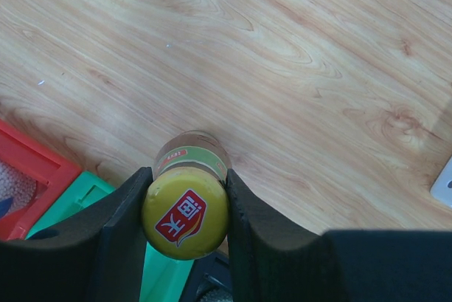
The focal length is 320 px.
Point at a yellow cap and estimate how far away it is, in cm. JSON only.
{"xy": [186, 200], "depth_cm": 11.0}
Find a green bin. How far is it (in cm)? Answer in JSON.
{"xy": [167, 272], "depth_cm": 26.5}
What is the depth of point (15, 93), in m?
0.300
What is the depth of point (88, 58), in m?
0.298
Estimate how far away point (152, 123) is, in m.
0.301
